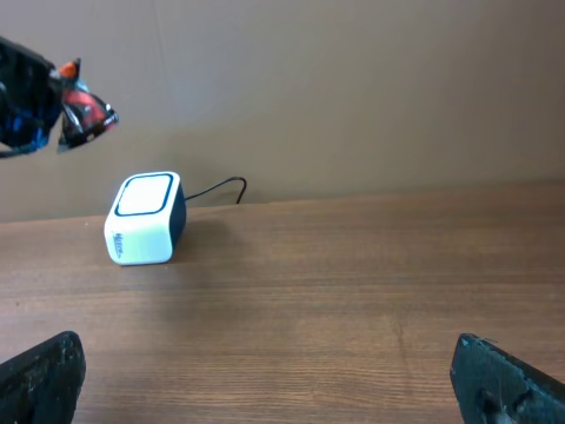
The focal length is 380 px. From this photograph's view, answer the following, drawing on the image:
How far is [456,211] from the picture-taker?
54.3 centimetres

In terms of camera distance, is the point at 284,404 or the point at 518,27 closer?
the point at 284,404

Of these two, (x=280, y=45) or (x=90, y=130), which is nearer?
(x=90, y=130)

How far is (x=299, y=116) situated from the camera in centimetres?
59.4

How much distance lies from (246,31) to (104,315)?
16.67 inches

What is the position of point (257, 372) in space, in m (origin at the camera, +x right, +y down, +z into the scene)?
(-0.022, 0.136, 0.323)

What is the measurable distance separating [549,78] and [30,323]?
74.3 cm

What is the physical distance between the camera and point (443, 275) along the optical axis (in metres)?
0.417

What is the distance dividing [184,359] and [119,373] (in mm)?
58

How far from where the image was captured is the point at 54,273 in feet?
1.655

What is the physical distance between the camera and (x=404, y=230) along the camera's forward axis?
0.511 meters

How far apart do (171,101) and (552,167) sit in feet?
1.987

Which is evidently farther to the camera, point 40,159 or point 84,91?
point 40,159

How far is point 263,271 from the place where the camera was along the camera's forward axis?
0.459m

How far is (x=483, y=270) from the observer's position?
418mm

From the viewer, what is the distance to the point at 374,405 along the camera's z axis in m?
0.285

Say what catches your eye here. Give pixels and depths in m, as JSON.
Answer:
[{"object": "white scanner", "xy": [144, 220], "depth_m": 0.484}]

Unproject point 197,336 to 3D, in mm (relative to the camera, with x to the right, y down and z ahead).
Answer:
(-83, 121, 369)
